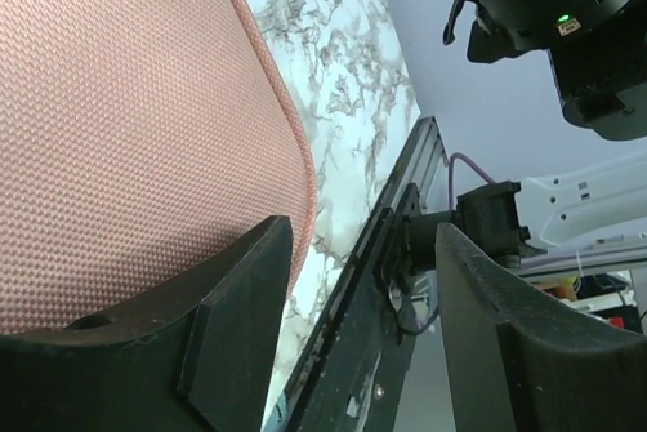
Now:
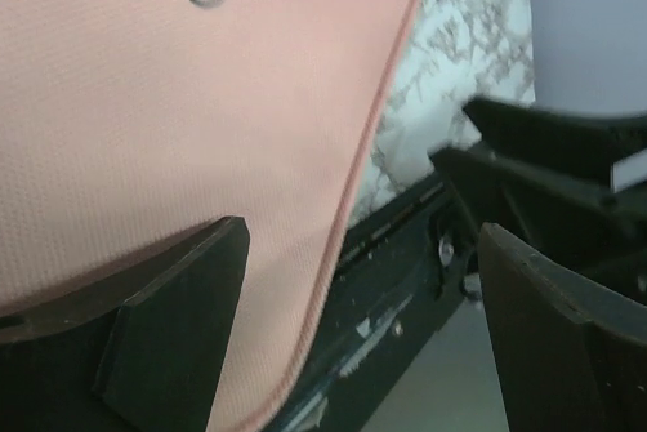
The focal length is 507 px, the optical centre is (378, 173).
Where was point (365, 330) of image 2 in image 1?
[353, 409]
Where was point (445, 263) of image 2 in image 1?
[397, 308]
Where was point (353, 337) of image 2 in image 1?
[346, 421]
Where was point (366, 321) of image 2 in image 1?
[352, 400]
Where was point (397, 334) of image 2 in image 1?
[380, 397]
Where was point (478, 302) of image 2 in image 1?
[430, 324]
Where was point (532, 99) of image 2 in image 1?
[418, 113]
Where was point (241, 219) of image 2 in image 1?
on the gripper
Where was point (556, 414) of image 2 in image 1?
on the gripper
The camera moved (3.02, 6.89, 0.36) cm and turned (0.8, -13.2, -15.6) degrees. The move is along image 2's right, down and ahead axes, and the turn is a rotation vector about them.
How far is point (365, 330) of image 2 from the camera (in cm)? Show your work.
In image 1: (353, 409)
Lens distortion: small
Corrected for the turn = (353, 409) rotated by (-0.8, 13.2, 15.6) degrees = (405, 418)
Disparity in y = 418 - 330 = 88 px
Pixels from centre = 418 - 173 = 245 px
Depth = (focal length * move down - pixels from centre * move ahead) / disparity = (507 * 6.89 - 245 * 0.36) / 88 = (3493.23 - 88.2) / 88 = 3405.03 / 88 = 38.7 cm
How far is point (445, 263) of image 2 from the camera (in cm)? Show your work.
In image 1: (397, 308)
Lens distortion: small
Corrected for the turn = (397, 308) rotated by (-0.8, 13.2, 15.6) degrees = (476, 336)
Disparity in y = 336 - 263 = 73 px
Pixels from centre = 336 - 173 = 163 px
Depth = (focal length * move down - pixels from centre * move ahead) / disparity = (507 * 6.89 - 163 * 0.36) / 73 = (3493.23 - 58.68) / 73 = 3434.55 / 73 = 47.0 cm
